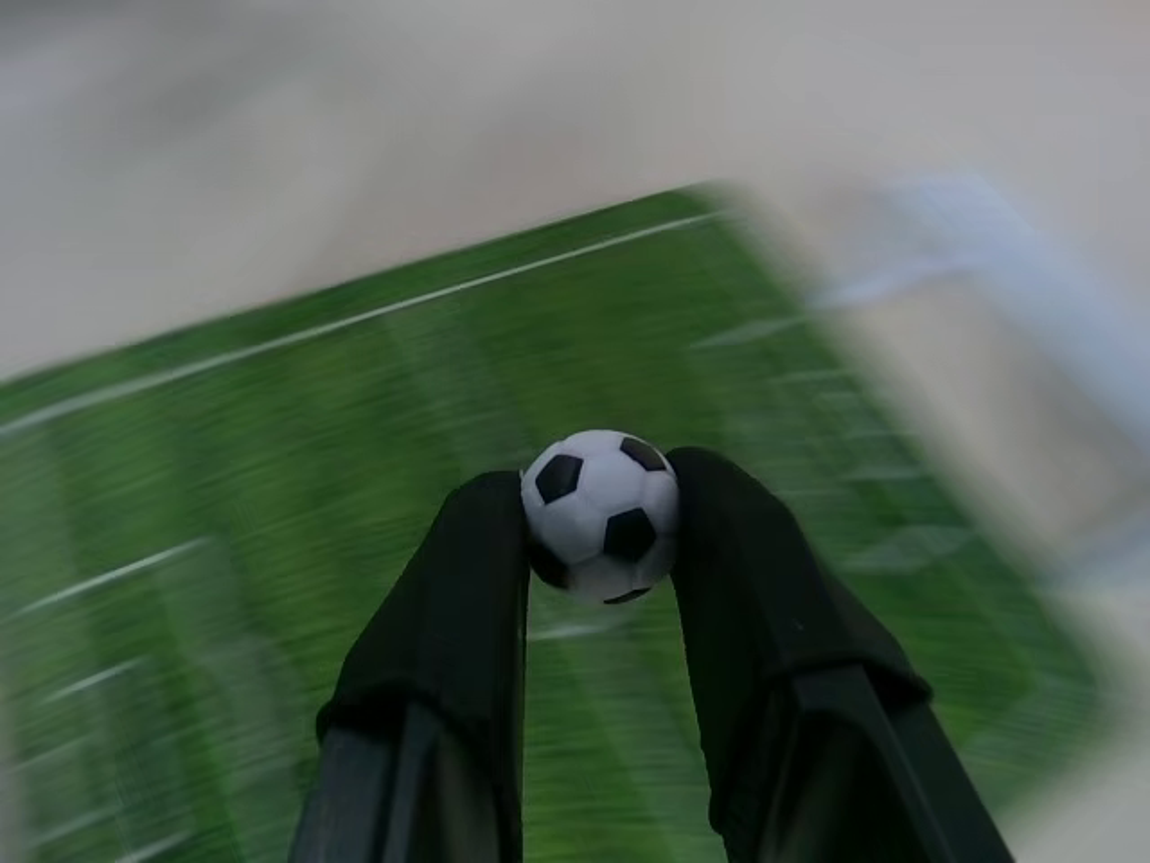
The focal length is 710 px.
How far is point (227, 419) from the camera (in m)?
0.191
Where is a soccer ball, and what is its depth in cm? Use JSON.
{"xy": [601, 515], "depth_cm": 8.6}
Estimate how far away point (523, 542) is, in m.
0.082
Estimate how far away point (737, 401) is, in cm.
21.3
